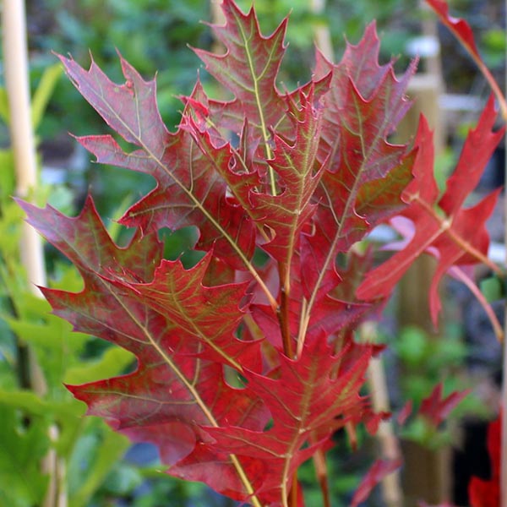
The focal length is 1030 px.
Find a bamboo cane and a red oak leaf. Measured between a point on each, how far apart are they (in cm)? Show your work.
Bamboo cane: pixel (384, 427), depth ~ 81.7 cm
Red oak leaf: pixel (356, 153), depth ~ 42.3 cm
Offset in the image plane ~ 18.9 cm
Depth offset = 81.7 - 42.3 = 39.4 cm
Distance = sqrt(offset in the image plane**2 + depth offset**2) = sqrt(18.9**2 + 39.4**2) = 43.7 cm
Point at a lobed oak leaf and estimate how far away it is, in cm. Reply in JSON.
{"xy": [155, 340], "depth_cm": 43.7}
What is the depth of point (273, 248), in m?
0.412
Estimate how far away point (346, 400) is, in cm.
40.8
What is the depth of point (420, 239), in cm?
46.9
